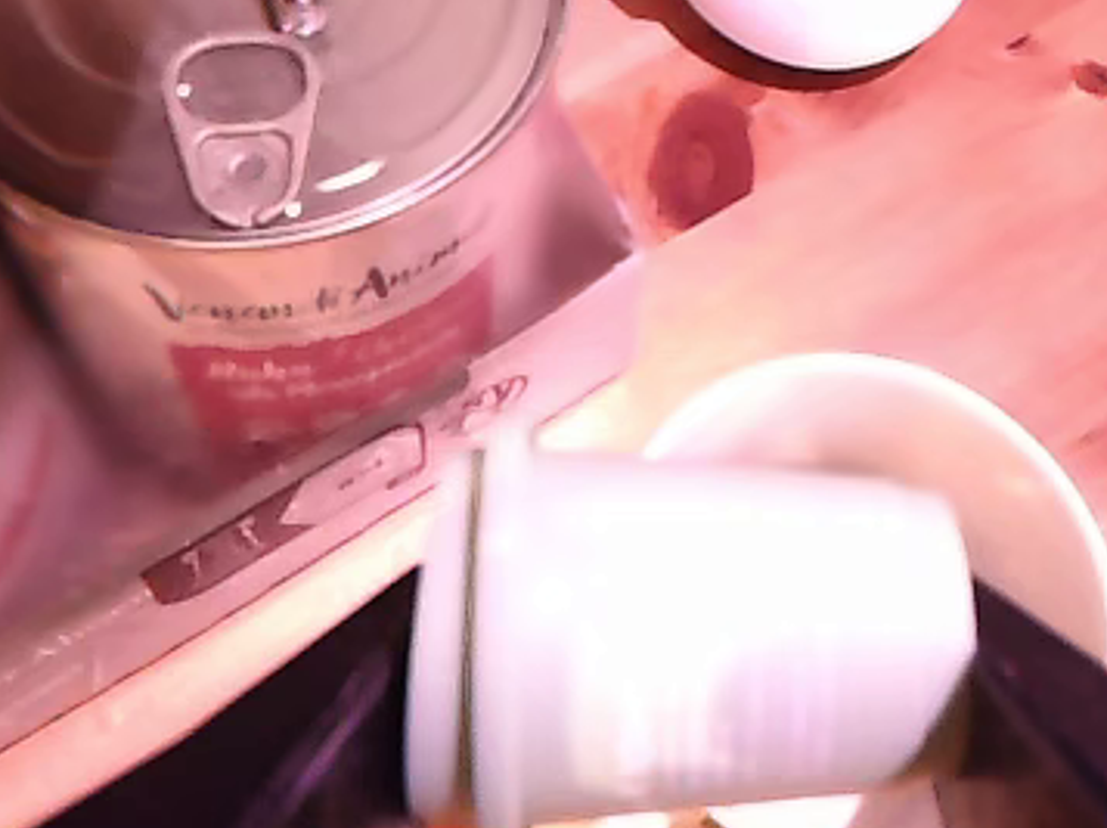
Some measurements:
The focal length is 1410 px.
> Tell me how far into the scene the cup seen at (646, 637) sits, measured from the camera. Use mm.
98 mm
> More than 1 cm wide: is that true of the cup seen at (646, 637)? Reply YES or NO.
YES
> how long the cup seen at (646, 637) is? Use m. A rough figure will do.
0.04 m
